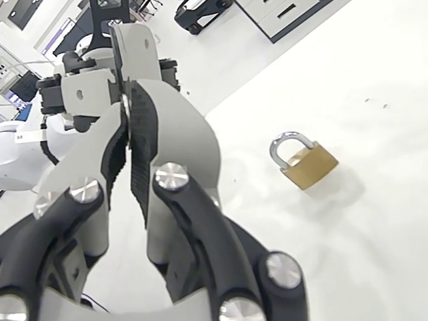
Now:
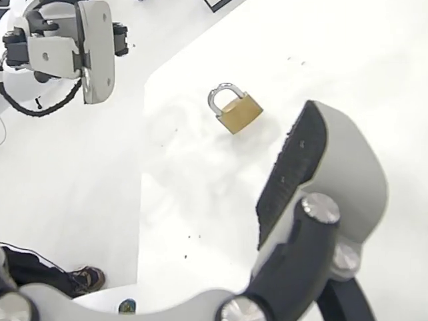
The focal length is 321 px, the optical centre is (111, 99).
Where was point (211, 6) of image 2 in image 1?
[270, 37]
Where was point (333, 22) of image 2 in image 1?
[419, 57]
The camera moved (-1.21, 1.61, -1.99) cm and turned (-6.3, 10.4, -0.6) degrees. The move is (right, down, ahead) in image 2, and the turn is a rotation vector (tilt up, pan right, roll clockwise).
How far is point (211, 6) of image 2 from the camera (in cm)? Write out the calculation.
In image 1: (270, 37)
Lens distortion: small
With the camera's turn undone = (270, 37) rotated by (6.3, -10.4, 0.6) degrees = (207, 6)
Shift in x = 207 − 211 = -4 px, too small to triangulate
Depth by eye ≈ 212.3 cm
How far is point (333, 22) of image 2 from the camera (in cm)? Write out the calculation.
In image 1: (419, 57)
Lens distortion: too large to triangulate
Depth by eye ≈ 35.7 cm
